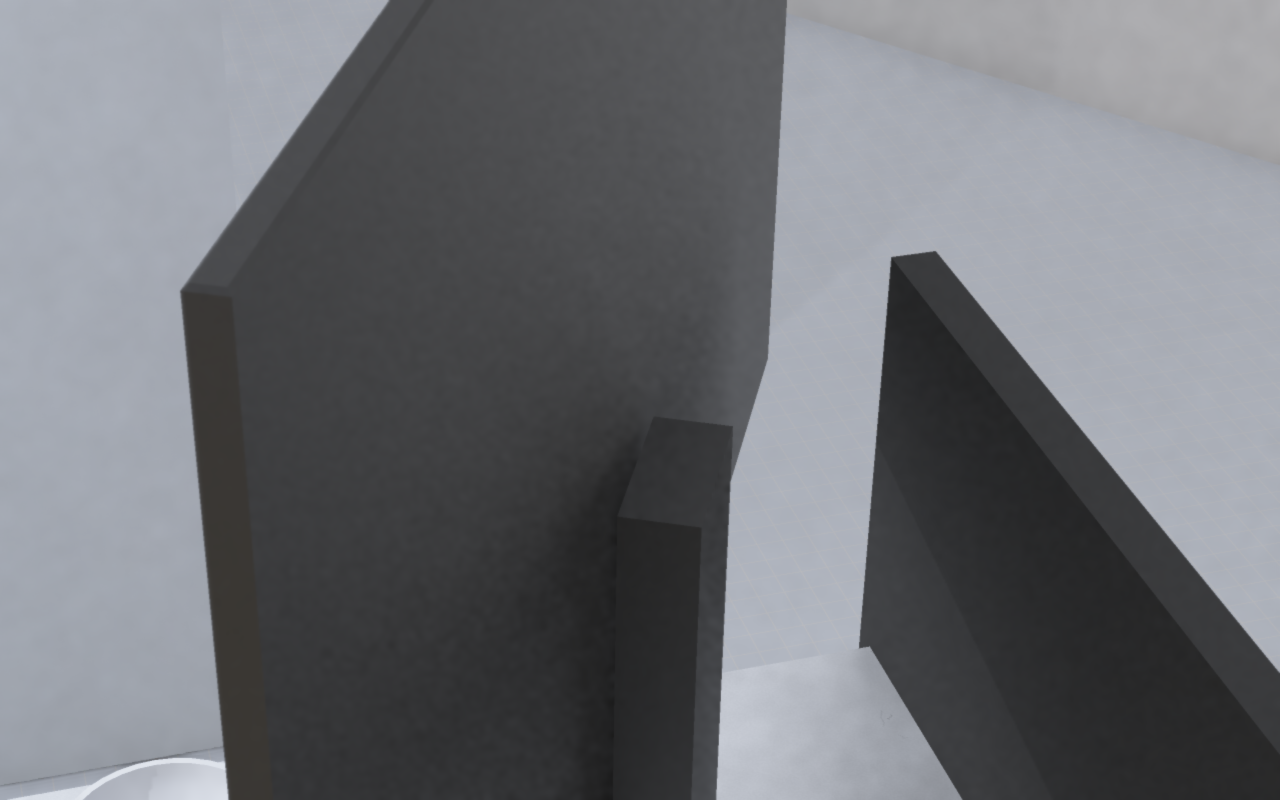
What's the z-distance of the spot at (1257, 323) from the camera?
A. 1.6 m B. 0.9 m C. 2.8 m
Answer: C
The spot at (186, 789) and the spot at (1157, 608): which one is nearer to the camera?
A. the spot at (1157, 608) B. the spot at (186, 789)
Answer: A
camera to the spot at (135, 755) distance pls
A. 2.1 m B. 6.7 m C. 1.2 m D. 3.8 m
Answer: A
